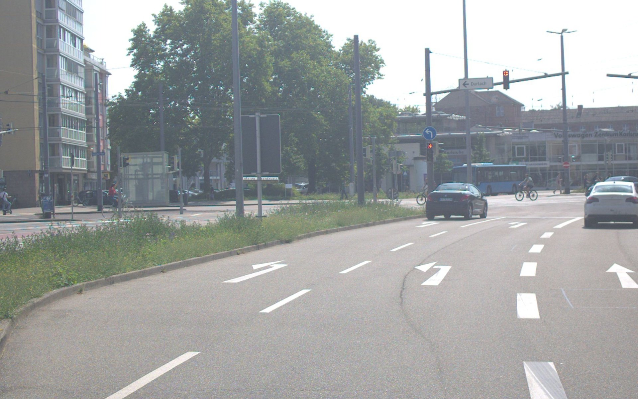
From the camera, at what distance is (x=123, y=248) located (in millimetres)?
18297

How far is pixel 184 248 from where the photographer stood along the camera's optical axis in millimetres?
20583

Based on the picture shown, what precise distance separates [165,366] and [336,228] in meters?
22.8

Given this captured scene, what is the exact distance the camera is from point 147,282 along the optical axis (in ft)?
57.0

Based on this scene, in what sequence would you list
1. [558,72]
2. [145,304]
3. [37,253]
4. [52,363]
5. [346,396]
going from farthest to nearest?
[558,72], [37,253], [145,304], [52,363], [346,396]

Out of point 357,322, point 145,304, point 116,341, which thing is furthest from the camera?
point 145,304

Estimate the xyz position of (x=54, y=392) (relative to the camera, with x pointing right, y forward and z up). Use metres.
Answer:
(-1.90, 8.23, -1.42)

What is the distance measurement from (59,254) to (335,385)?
28.0ft

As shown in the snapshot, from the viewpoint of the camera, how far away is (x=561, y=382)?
29.1ft

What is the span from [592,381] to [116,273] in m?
9.67

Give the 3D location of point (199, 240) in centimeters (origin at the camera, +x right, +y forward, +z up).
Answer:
(-224, 2174, -86)

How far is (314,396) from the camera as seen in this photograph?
8.17 metres

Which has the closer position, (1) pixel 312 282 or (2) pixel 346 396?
(2) pixel 346 396

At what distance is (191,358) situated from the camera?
9.91 metres

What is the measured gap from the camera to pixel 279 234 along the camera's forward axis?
26454 millimetres

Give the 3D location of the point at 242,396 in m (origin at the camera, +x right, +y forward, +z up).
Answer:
(-0.54, 8.23, -1.44)

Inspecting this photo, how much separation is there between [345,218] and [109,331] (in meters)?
23.2

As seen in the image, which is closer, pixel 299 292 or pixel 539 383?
pixel 539 383

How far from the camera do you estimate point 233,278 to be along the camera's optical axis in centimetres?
1818

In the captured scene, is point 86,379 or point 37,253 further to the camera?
point 37,253

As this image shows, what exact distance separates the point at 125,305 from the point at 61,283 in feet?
3.90

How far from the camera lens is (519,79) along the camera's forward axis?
49.1 m

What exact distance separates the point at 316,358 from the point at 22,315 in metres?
3.61
